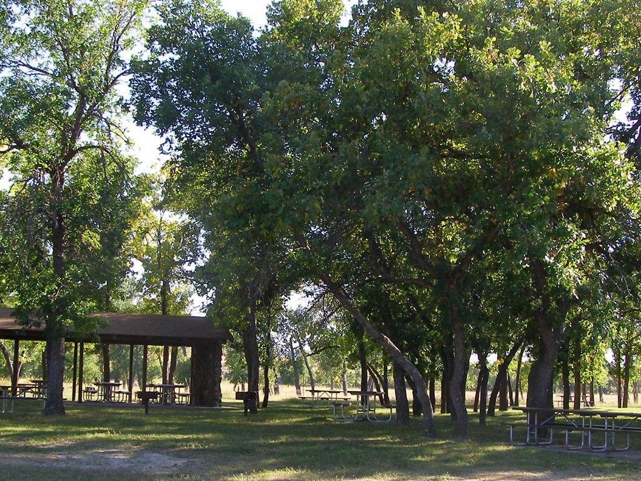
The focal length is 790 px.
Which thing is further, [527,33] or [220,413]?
[220,413]

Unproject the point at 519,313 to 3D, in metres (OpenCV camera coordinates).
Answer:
(4.69, 1.71, 18.47)

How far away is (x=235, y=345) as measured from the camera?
2952cm

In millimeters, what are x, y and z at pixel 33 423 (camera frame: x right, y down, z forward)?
(-6787, 4318, 18610)

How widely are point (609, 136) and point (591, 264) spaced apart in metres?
2.93

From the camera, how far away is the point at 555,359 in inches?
650

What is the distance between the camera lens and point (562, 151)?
469 inches

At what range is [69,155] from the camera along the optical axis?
22017mm

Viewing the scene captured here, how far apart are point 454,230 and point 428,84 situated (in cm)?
387

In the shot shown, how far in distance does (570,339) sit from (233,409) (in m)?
12.2

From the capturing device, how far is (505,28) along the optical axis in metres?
13.0

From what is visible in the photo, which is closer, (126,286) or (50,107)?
(50,107)

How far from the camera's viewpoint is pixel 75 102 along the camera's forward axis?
72.7ft

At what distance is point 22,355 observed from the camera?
45962 mm

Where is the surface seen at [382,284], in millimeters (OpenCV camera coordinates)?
(1517, 1083, 19352)

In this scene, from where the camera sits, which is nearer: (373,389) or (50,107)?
(50,107)

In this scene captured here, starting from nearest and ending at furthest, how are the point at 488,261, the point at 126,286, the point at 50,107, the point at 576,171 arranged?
1. the point at 576,171
2. the point at 488,261
3. the point at 50,107
4. the point at 126,286

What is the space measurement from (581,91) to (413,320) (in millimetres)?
9111

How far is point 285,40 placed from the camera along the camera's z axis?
17.4 meters

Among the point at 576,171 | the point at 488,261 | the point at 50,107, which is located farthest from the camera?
the point at 50,107

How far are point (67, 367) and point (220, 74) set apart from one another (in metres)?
42.4

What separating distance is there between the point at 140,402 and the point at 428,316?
44.7ft

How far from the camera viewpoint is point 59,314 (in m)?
19.9
